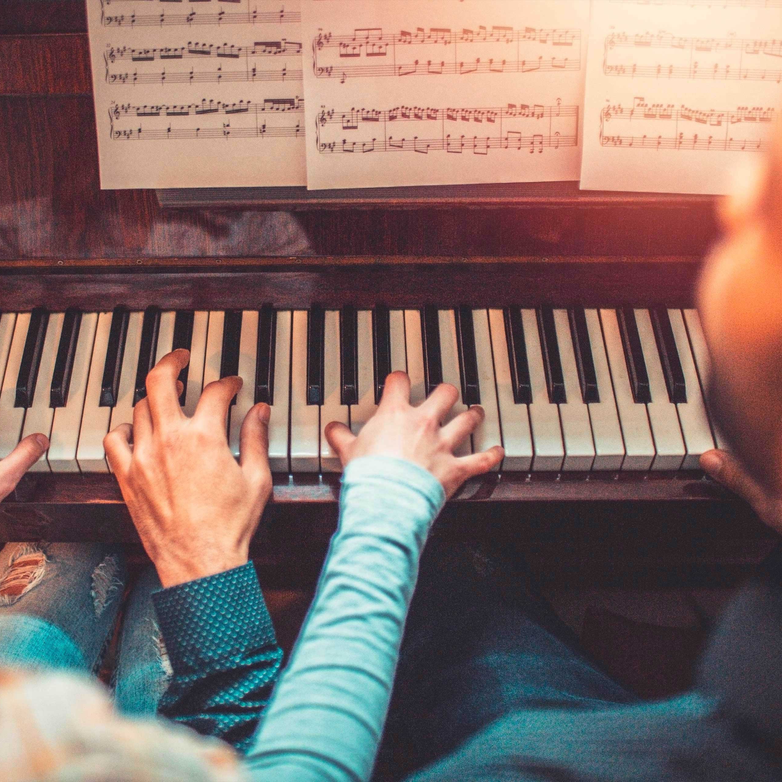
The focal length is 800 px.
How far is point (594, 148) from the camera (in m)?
0.566
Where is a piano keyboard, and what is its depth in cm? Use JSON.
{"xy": [325, 378], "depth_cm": 62.6}
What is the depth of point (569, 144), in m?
0.571
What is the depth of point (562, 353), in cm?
63.8
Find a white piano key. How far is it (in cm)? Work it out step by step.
Pixel: (691, 401)
Endpoints: (678, 310), (699, 468)
Span in the image = sqrt((699 - 678)^2 + (468 - 310)^2) = 159 px
True span: about 12.1 cm
Depth = focal length * true span / span in the image = 800 * 12.1 / 159 = 60.9 cm
